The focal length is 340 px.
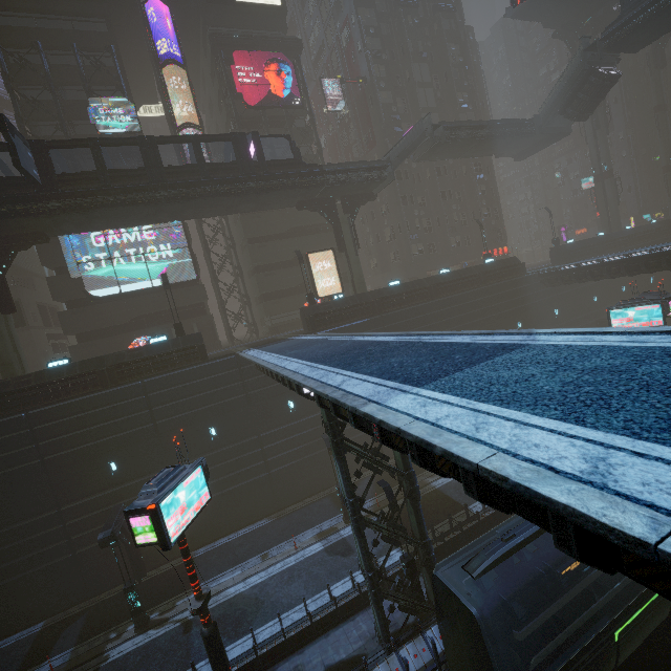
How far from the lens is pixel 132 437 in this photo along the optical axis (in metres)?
21.1

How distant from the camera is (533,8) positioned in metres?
38.6

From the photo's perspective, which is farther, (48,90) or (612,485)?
(48,90)

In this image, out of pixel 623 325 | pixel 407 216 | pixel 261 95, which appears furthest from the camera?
pixel 407 216

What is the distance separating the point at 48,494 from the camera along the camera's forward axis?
19703mm

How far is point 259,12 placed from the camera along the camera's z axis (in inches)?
1384

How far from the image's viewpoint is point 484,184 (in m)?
44.9

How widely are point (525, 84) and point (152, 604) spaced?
93.7m

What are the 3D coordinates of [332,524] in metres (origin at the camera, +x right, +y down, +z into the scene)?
(-0.17, 12.25, 21.72)

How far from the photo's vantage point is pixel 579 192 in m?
65.1

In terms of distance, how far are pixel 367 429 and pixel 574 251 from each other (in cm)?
4074

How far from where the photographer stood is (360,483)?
25.7 metres

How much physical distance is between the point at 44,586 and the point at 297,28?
73.3m

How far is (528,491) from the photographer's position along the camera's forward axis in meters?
2.48

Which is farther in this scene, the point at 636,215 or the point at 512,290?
the point at 636,215

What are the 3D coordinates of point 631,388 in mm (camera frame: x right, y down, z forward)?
(3250, 581, 3682)

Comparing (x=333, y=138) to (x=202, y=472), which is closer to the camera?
(x=202, y=472)

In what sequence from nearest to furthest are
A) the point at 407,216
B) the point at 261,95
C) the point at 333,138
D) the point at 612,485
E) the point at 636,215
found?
the point at 612,485
the point at 261,95
the point at 407,216
the point at 333,138
the point at 636,215

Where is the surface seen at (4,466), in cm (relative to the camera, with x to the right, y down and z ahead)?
(-1853, 731, 1880)

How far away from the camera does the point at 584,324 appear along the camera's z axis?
3734 cm

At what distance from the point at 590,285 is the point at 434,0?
137ft

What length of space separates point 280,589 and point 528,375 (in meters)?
18.8

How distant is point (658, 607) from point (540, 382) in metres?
14.2
